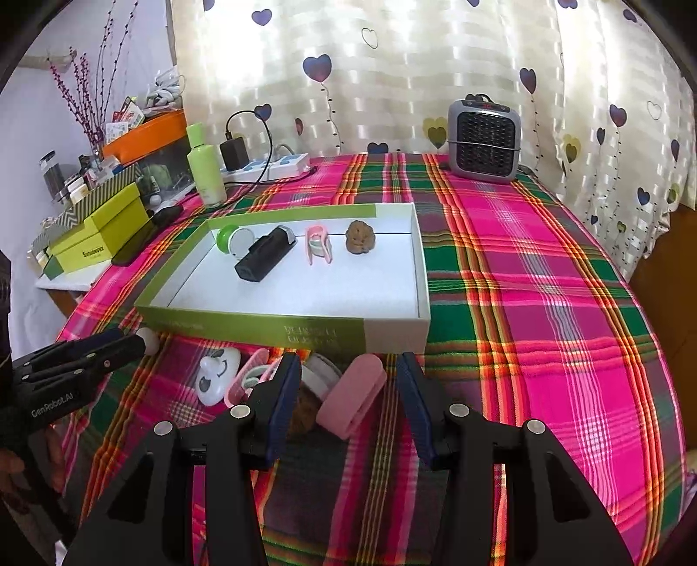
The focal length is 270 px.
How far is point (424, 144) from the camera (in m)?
0.51
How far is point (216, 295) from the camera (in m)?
0.23
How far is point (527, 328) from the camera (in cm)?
16.4
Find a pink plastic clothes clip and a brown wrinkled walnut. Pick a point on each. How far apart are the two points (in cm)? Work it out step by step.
Pink plastic clothes clip: pixel (318, 244), depth ≈ 24.5 cm
Brown wrinkled walnut: pixel (359, 234), depth ≈ 23.2 cm
Gap across the image ≈ 3.8 cm
Depth gap = 24.5 - 23.2 = 1.3 cm
Total distance = √(gap across the image² + depth gap²) = √(3.8² + 1.3²) = 4.0 cm
